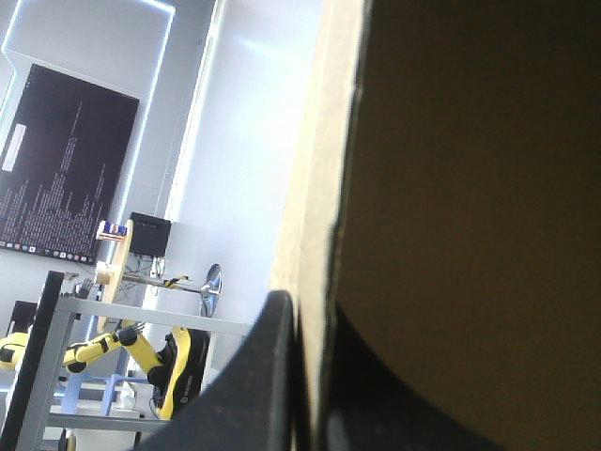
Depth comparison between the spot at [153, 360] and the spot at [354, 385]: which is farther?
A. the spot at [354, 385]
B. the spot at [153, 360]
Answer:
B. the spot at [153, 360]
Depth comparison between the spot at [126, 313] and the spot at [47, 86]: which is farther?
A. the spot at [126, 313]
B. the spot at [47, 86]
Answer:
B. the spot at [47, 86]
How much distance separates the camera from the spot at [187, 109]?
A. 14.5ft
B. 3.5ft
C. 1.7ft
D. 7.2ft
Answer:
A. 14.5ft
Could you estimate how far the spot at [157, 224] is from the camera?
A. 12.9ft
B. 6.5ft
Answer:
A. 12.9ft
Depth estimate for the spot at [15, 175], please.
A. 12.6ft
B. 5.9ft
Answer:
A. 12.6ft
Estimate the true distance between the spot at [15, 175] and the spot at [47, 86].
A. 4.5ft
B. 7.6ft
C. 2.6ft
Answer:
C. 2.6ft
